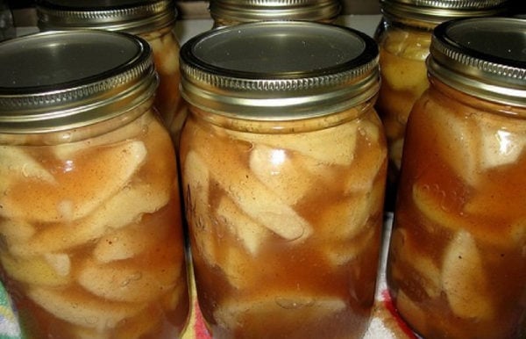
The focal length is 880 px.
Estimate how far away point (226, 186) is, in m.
0.413
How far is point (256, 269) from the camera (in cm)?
42.7
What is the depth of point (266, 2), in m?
0.506
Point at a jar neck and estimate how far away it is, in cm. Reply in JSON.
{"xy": [283, 122], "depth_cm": 39.6}
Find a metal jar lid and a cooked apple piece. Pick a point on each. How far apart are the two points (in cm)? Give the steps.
Metal jar lid: at (278, 70), depth ≈ 40.8 cm
Cooked apple piece: at (95, 222), depth ≈ 41.2 cm
Difference in the image plane ≈ 11.0 cm
Depth difference = 41.2 − 40.8 = 0.4 cm
Total distance = √(difference in the image plane² + depth difference²) = √(11.0² + 0.4²) = 11.0 cm
